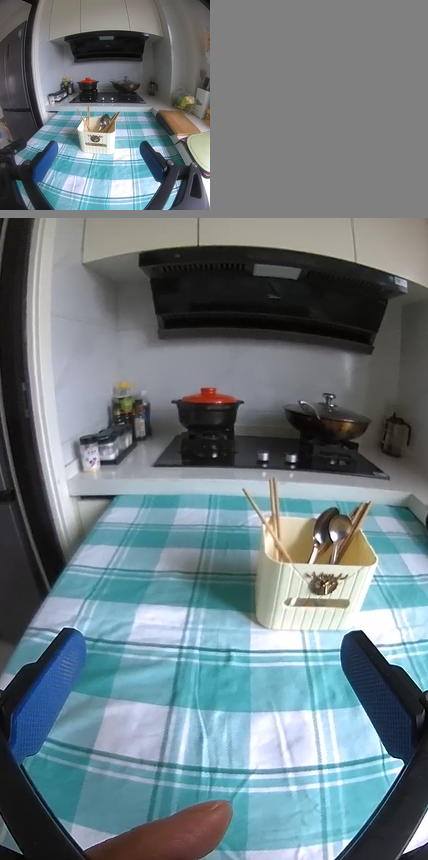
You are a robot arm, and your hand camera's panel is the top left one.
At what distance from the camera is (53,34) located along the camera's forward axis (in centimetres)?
80.5

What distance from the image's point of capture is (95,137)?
38.7 centimetres

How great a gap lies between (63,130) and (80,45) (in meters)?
0.976

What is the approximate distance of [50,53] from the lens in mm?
901

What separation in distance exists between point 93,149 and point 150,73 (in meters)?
1.261

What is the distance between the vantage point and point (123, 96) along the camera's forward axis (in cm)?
104.3

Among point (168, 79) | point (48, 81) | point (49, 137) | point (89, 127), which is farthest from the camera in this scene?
point (48, 81)

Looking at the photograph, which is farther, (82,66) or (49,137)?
(82,66)

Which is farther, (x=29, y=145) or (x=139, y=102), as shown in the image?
(x=139, y=102)

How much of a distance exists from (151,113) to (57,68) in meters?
1.181

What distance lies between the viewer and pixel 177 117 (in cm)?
56.6

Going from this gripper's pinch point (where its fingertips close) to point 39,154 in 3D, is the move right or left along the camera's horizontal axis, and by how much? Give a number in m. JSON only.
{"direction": "left", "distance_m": 0.060}

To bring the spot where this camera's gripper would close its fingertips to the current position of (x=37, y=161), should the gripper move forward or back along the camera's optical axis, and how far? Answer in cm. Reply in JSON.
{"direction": "back", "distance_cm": 6.0}

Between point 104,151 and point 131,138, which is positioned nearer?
point 104,151

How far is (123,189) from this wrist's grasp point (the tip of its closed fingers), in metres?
0.284

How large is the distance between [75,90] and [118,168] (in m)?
1.263

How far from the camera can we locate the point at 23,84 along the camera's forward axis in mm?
754

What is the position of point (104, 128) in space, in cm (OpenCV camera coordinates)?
(-0.4, 11.7, 47.8)

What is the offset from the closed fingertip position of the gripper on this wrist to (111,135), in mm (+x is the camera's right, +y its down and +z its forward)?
(33, 77, 256)

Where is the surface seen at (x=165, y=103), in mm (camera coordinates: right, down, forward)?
(642, -31, 906)

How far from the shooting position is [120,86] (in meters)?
0.966

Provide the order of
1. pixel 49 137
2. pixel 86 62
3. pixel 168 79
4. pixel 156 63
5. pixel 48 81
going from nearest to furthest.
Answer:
pixel 49 137, pixel 168 79, pixel 48 81, pixel 156 63, pixel 86 62

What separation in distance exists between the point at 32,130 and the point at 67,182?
3.243 feet

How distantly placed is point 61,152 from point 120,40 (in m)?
1.195

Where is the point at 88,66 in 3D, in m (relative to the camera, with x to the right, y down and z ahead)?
(-0.220, -0.536, 1.291)

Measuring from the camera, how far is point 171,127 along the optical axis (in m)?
0.480

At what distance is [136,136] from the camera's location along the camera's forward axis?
21.14 inches
